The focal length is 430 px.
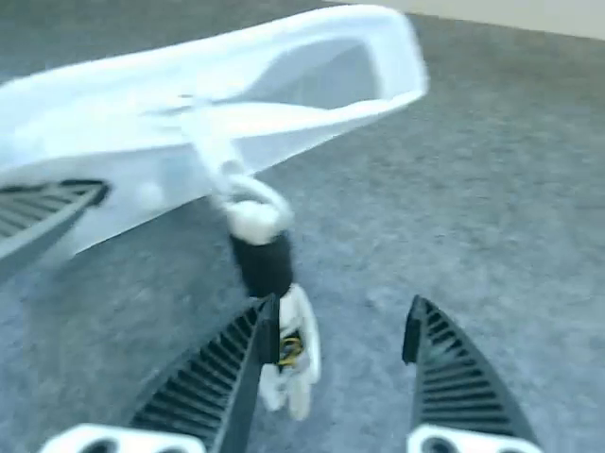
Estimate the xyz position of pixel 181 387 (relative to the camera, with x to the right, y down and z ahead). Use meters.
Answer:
(-0.028, 0.034, 0.091)

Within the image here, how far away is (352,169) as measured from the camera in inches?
11.79

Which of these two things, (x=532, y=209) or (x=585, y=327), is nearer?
(x=585, y=327)

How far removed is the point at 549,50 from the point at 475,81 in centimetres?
8.1

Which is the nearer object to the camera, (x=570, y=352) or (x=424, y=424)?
(x=424, y=424)

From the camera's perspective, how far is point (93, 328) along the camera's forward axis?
0.789 ft

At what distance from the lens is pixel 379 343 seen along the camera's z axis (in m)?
0.223

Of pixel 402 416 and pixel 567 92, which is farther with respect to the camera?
pixel 567 92

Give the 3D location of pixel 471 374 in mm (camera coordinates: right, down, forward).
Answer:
(34, 32, 94)

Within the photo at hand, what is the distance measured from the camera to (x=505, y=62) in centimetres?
36.1

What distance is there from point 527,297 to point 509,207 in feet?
0.210

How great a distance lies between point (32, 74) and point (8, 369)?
0.307 m

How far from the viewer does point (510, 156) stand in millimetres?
297

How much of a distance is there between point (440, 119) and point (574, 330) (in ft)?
0.574

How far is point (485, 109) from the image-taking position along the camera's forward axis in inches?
12.93

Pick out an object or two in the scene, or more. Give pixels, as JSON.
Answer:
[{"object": "dangling black-and-white zip charm", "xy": [266, 265]}]

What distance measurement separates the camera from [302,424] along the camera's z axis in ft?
0.665

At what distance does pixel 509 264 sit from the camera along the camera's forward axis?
246 mm
